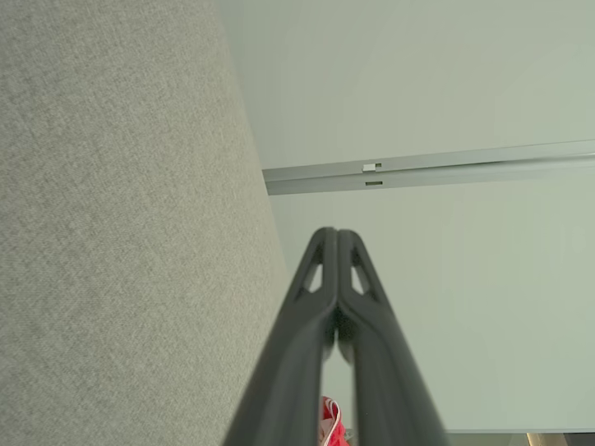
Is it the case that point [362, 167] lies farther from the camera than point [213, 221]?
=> yes
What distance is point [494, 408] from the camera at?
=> 1.153 metres
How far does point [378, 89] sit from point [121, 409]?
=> 0.627 metres
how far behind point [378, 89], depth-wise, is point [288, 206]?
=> 0.182 metres
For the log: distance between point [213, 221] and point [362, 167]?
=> 0.532 metres
